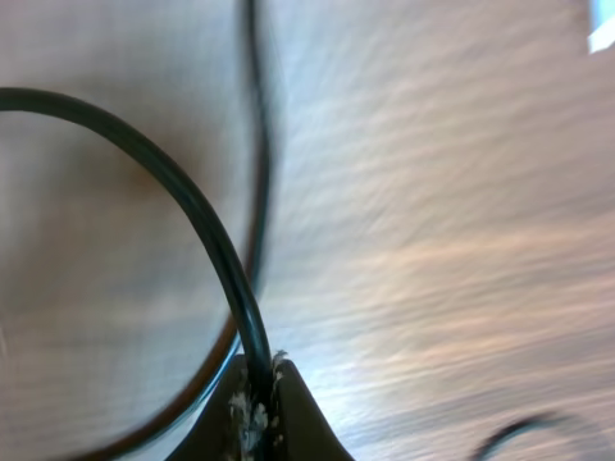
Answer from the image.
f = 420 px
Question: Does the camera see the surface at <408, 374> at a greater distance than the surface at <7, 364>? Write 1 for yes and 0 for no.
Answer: 1

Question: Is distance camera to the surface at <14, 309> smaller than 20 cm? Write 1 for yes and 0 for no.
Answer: 1

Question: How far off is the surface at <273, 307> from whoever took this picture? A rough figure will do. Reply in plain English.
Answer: It's 15 cm away.

